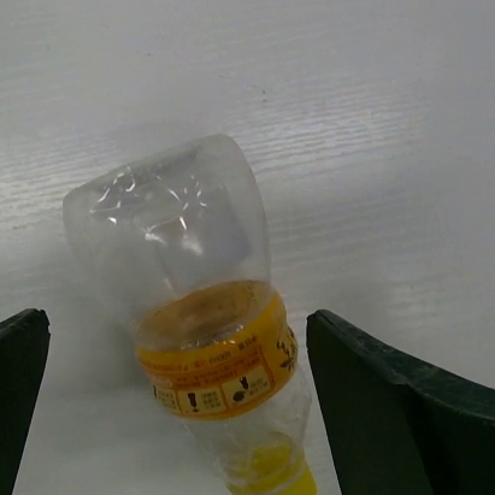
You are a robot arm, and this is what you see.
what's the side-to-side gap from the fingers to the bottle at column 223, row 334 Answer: 1.5 cm to the right
